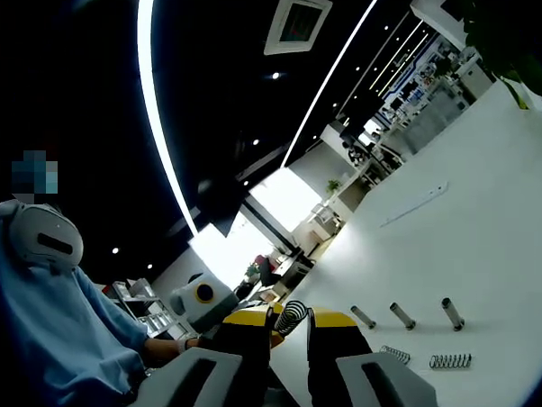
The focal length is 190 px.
<question>Camera distance of the surface at x=411, y=212?</question>
<answer>I'd say 18.0 inches.</answer>
<question>Which is farther away in this picture, the surface at x=368, y=75 or the surface at x=374, y=214?</question>
<answer>Looks like the surface at x=368, y=75.</answer>
<question>Can you tell how far the surface at x=319, y=142 is from the camera?</question>
<answer>Maybe 241.6 inches.</answer>
<question>please estimate depth for the surface at x=329, y=326</question>
<answer>2.9 inches or so.</answer>
<question>Is the surface at x=279, y=236 set back farther from the camera than the surface at x=394, y=258?</question>
<answer>Yes.</answer>
<question>The surface at x=329, y=326 and the surface at x=319, y=142: distance?</question>
<answer>Approximately 260.7 inches.</answer>
